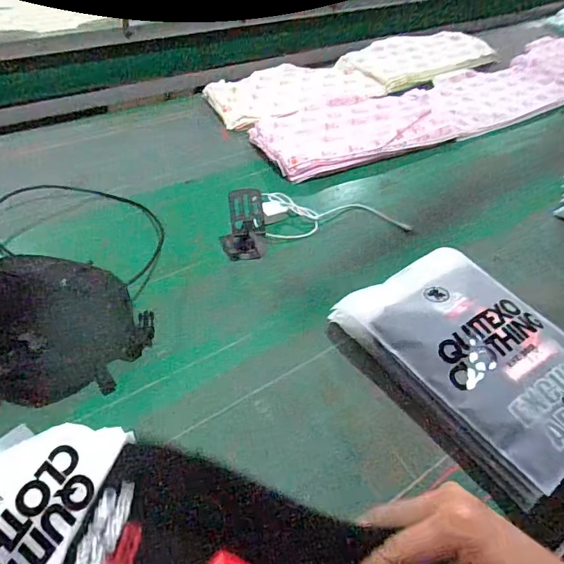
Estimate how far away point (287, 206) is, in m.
0.927
